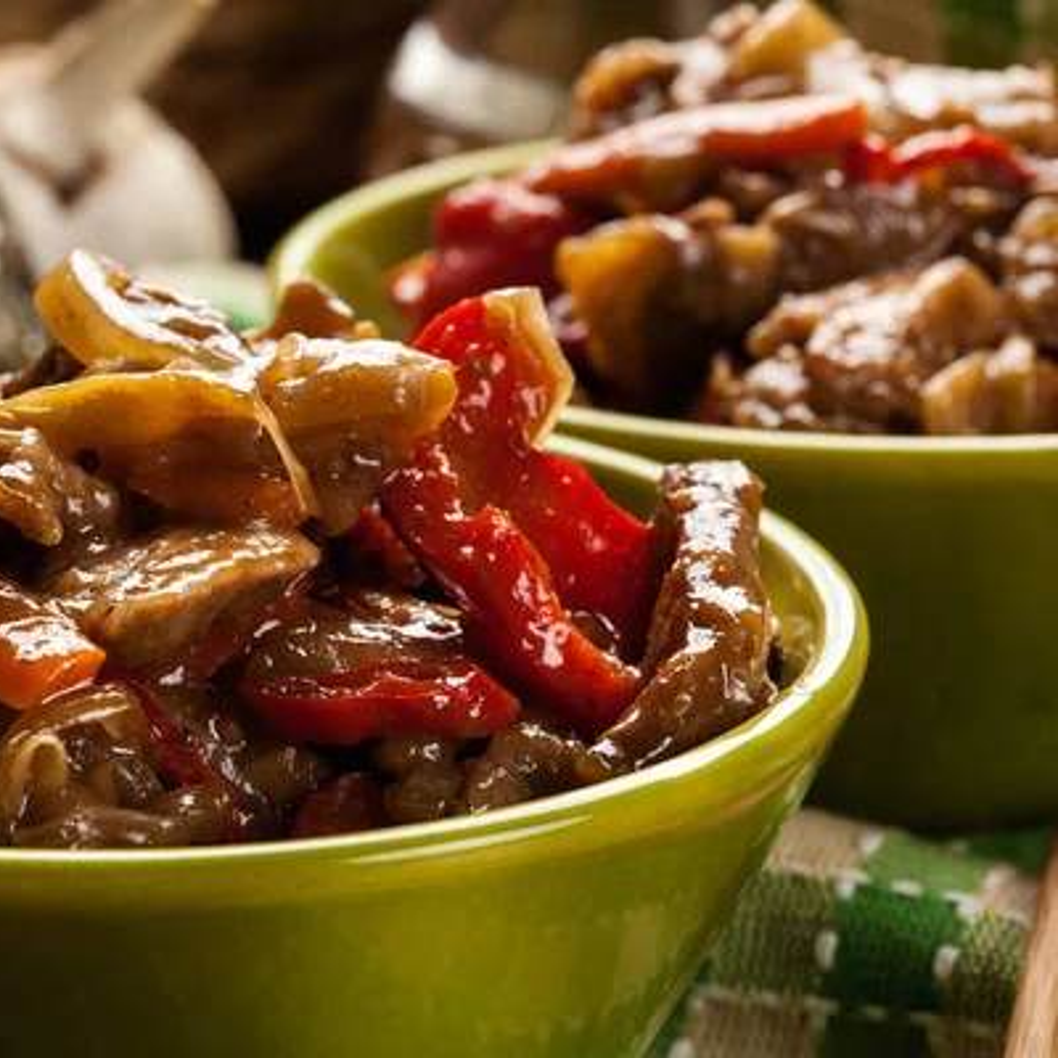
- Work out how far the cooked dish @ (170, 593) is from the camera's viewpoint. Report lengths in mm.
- About 350 mm.
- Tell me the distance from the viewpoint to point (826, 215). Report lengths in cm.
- About 49.2 cm.
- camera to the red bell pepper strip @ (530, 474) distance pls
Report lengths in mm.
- About 392 mm.
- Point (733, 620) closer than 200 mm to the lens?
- No.
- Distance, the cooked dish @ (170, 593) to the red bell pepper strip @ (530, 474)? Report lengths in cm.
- About 5.6 cm.
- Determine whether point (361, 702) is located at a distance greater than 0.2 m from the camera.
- Yes.
